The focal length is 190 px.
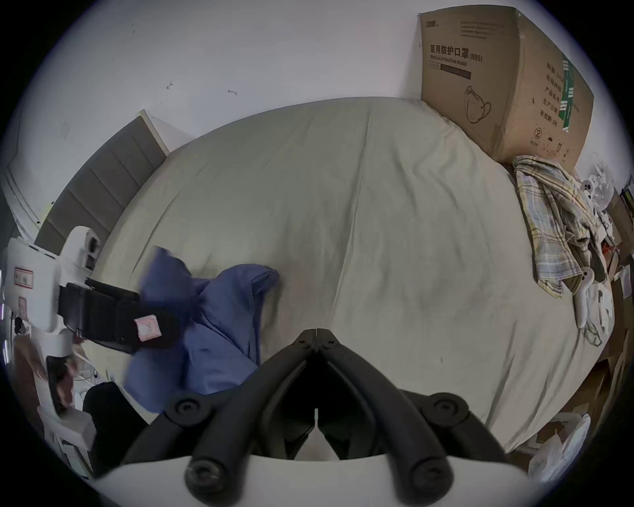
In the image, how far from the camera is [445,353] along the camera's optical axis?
0.157m

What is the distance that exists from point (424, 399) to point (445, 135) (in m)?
0.622

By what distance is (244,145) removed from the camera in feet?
1.682

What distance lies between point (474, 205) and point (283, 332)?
36.5cm

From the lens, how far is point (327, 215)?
28.2 centimetres

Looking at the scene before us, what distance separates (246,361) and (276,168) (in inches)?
14.64

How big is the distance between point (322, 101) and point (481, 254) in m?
0.883

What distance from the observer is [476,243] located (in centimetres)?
21.4

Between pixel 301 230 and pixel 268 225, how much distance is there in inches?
2.30

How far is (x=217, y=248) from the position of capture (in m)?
0.288

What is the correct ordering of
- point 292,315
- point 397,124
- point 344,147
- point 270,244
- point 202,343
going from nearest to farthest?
1. point 202,343
2. point 292,315
3. point 270,244
4. point 344,147
5. point 397,124

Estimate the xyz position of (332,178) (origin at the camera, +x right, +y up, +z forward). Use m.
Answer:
(0.028, 0.139, 0.329)

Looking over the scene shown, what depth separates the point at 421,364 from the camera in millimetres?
158

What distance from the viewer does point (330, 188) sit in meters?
0.315

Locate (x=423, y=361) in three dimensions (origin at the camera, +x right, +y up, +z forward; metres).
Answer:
(0.114, -0.115, 0.159)

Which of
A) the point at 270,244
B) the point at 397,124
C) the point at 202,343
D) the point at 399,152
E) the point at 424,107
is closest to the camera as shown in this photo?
the point at 202,343

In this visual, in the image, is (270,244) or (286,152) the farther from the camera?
(286,152)

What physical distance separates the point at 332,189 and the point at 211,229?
23.3cm

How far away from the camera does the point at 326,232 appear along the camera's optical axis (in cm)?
26.6

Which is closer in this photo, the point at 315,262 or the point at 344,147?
the point at 315,262

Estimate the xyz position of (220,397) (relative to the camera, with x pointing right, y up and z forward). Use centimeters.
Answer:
(-3.4, -5.1, 4.8)

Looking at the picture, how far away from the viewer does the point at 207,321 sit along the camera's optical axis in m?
0.162

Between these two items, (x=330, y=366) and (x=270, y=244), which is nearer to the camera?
(x=330, y=366)
